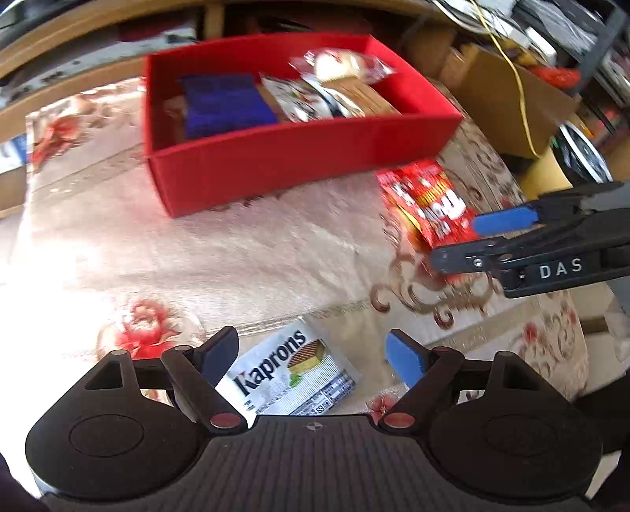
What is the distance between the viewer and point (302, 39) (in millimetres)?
272

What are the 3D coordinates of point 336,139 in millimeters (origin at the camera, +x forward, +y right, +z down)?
(206, 16, -95)

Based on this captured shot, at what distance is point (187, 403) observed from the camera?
0.068 meters

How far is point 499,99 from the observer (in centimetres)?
42.5

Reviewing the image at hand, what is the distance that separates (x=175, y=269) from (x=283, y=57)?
27.3cm

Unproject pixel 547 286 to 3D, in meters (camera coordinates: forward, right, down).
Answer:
(0.097, 0.100, 0.009)

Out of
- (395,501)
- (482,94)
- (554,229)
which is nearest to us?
(395,501)

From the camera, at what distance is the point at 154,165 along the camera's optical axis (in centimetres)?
15.6

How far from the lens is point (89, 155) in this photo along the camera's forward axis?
22.1 centimetres

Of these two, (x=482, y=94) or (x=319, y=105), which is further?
(x=482, y=94)

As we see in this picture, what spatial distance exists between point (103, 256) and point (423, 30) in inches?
25.21

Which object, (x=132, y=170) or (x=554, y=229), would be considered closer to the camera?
(x=554, y=229)

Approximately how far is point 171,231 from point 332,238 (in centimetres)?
12.5

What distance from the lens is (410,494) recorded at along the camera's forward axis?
38 millimetres

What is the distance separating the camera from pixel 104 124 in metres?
0.244

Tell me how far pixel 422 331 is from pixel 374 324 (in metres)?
0.040

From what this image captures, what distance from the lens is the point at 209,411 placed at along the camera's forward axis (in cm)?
6.4

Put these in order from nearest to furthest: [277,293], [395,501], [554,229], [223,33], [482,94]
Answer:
[395,501] → [554,229] → [277,293] → [223,33] → [482,94]

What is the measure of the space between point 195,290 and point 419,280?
0.170 meters

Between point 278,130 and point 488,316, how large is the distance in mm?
229

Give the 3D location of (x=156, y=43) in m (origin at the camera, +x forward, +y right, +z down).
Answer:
(0.253, -0.201, -0.284)

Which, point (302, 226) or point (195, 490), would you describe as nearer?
point (195, 490)

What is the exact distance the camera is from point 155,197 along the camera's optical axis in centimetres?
21.5
